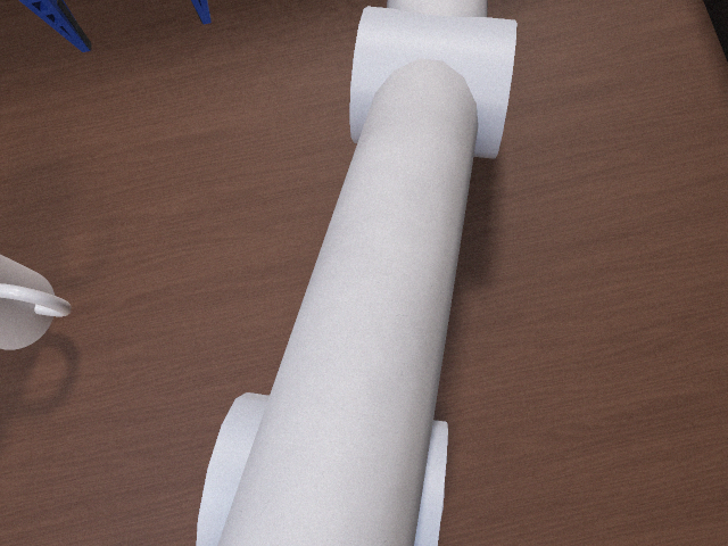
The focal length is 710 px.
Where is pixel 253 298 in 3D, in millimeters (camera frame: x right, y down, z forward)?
(-89, 21, 572)

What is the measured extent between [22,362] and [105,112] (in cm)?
22.5

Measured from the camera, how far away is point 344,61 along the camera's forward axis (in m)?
0.621

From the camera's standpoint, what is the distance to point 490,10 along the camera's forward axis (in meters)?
0.625

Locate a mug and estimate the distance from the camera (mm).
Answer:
[23, 315], 537 mm

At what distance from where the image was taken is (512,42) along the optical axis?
47.0 centimetres

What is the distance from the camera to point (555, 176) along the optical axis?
22.94 inches

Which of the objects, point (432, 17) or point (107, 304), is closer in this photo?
point (432, 17)

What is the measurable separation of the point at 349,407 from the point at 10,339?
0.376 meters

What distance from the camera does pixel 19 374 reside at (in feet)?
1.864

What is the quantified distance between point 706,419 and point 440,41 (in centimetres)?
33.7

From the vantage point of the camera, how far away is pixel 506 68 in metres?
0.465

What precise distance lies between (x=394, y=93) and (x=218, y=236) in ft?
0.699

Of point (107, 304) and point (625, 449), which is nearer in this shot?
point (625, 449)

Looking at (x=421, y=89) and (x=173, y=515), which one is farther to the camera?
(x=173, y=515)

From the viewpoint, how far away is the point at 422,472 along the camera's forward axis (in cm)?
29.8

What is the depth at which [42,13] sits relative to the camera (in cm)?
30.3

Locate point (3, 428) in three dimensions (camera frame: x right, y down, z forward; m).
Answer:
(-0.283, 0.122, 0.558)
